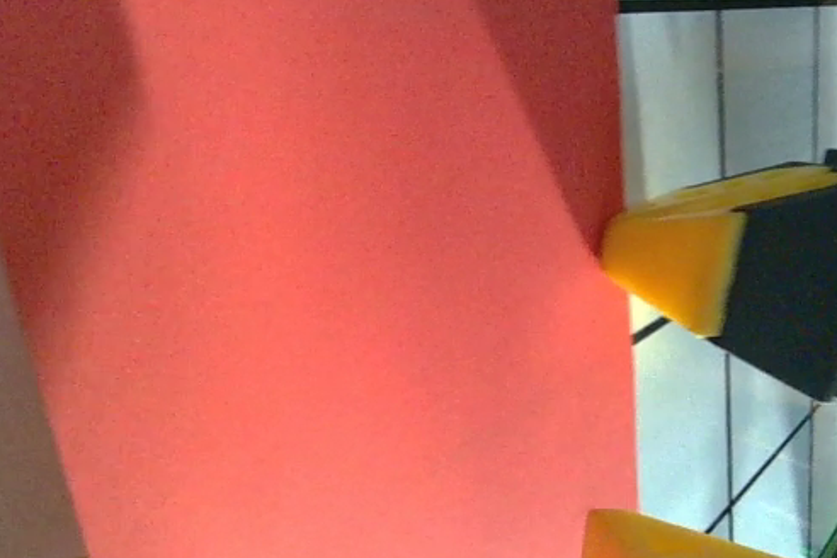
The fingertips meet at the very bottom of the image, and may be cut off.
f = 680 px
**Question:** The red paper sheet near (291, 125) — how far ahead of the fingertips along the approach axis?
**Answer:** 5 cm.

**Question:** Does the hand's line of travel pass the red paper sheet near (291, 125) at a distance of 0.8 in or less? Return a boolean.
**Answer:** False

